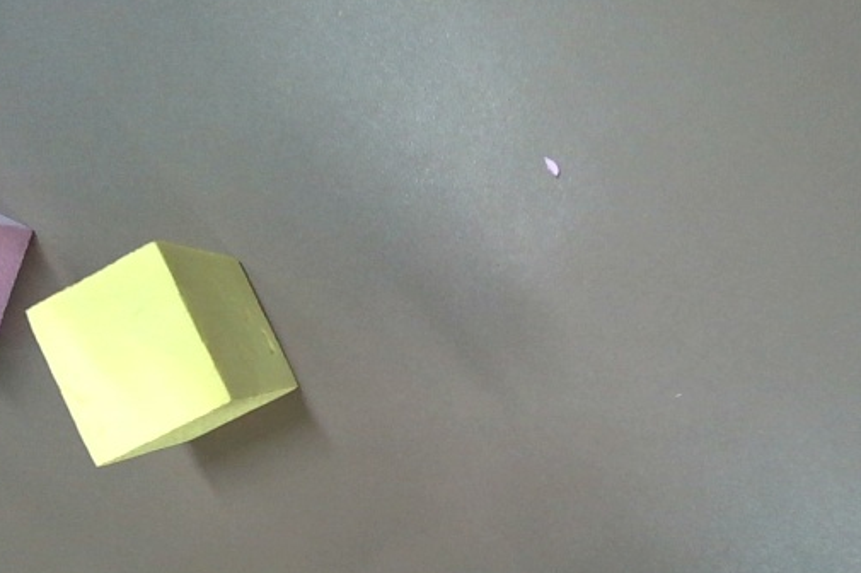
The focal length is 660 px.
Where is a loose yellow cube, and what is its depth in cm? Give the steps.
Position in the image: (161, 353)
Edges: (61, 393), (259, 299)
Size in the image = √((259 - 61)² + (393 - 299)²) = 219 px
Real size ≈ 8.2 cm
Distance from the camera = focal length × real size / size in the image = 660 × 8.2 / 219 = 24.7 cm
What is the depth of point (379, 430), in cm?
28.8
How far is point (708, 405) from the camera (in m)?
0.272
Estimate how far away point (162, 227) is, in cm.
29.1
